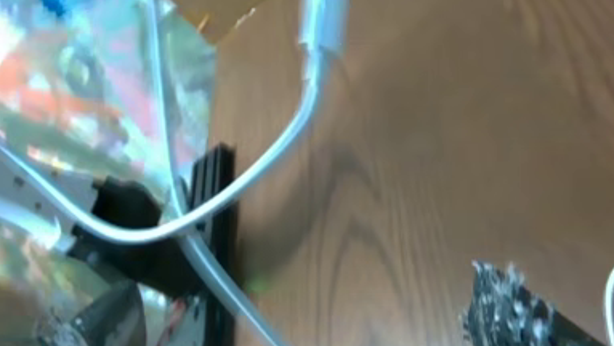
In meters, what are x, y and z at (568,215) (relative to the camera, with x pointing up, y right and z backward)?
(-0.028, 0.174, -0.353)

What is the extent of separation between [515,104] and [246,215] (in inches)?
12.87

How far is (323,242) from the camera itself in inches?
19.85

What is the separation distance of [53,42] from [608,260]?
1.01 metres

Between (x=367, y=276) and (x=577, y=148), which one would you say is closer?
(x=577, y=148)

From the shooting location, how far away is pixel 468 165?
431 mm

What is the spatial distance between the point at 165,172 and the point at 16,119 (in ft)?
1.13

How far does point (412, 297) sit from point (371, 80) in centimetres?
26.8

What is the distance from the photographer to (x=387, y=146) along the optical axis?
0.51 meters

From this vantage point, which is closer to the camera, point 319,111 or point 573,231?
point 573,231

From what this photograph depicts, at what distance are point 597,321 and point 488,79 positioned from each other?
229 mm

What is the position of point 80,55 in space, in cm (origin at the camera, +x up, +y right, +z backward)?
(23.8, -45.6, -102.4)

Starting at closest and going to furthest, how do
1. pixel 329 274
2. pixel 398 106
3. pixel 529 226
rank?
1. pixel 529 226
2. pixel 329 274
3. pixel 398 106

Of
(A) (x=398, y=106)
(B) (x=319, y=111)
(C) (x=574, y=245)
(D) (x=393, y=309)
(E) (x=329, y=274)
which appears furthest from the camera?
(B) (x=319, y=111)

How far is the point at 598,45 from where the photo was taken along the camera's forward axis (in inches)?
15.83

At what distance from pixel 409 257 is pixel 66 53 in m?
0.88

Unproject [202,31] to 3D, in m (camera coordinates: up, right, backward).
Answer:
(0.277, -0.203, -0.997)

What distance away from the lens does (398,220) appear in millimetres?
452

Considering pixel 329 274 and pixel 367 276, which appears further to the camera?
pixel 329 274

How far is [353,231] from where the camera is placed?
483mm

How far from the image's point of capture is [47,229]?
465 mm

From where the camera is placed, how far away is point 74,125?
114.6cm

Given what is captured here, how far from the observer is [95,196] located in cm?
49.1
